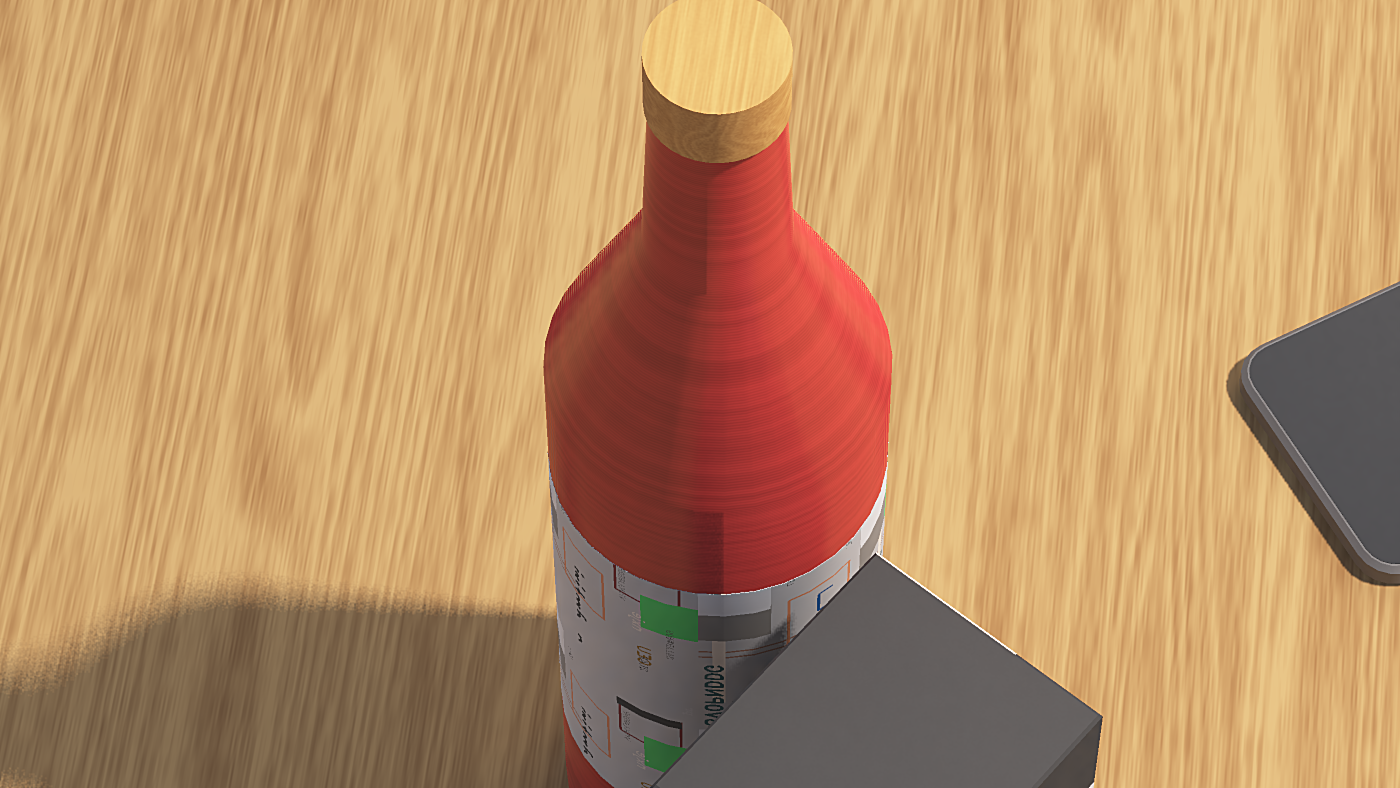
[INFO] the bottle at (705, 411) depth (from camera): 107 cm.
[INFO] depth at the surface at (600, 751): 121 cm.
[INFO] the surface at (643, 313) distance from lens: 107 cm.
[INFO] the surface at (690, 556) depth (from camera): 110 cm.
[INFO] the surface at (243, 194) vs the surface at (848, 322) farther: The surface at (243, 194).
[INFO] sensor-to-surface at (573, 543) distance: 113 cm.
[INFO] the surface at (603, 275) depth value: 108 cm.
